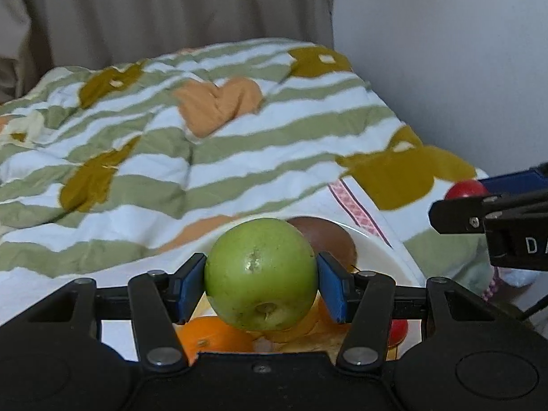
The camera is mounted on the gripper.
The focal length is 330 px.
A gripper closing on the large green apple needs an opening of about 4.6 cm.
Comparing the orange at (205, 333) and the large green apple, the smaller distance from the camera belongs to the large green apple.
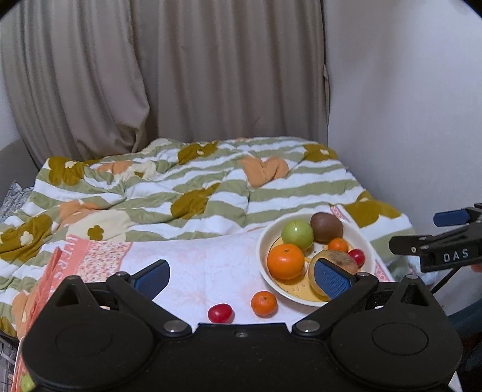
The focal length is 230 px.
A gripper closing on the orange at (285, 261) needs an opening of about 5.7 cm.
